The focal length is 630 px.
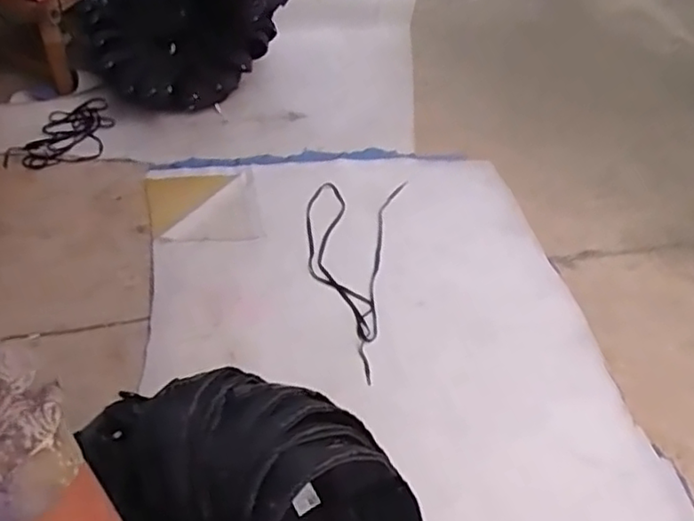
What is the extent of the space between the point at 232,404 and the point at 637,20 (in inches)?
75.03

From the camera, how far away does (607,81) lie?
1.884m

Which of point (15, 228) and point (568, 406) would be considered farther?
point (15, 228)

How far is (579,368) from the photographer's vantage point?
105.0 centimetres

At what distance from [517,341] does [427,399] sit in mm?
180

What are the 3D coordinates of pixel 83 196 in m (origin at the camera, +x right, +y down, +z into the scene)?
(-0.566, -0.139, 1.312)

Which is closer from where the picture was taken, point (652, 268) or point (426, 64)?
point (652, 268)

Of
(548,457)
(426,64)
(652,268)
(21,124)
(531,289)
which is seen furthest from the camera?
(426,64)

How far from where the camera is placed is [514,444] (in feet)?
3.288

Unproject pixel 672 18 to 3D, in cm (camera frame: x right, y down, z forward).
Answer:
(95.8, -72.1, 202.3)

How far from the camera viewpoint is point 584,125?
176.8 centimetres

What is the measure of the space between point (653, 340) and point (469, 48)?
1.180 meters

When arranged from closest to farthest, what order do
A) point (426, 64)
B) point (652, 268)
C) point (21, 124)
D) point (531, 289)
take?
point (531, 289), point (652, 268), point (21, 124), point (426, 64)

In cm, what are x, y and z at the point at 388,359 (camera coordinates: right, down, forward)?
(6.7, 16.4, 106.4)

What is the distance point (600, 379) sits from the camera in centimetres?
104.9

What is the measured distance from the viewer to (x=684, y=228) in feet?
4.610

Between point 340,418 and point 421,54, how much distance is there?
1573 millimetres

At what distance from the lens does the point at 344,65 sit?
156.3 cm

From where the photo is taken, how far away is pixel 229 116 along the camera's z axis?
1.509 meters

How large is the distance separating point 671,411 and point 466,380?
32.7cm

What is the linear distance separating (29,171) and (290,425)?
1064 mm

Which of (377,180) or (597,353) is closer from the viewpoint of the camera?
(597,353)

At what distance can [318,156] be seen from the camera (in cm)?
142.3
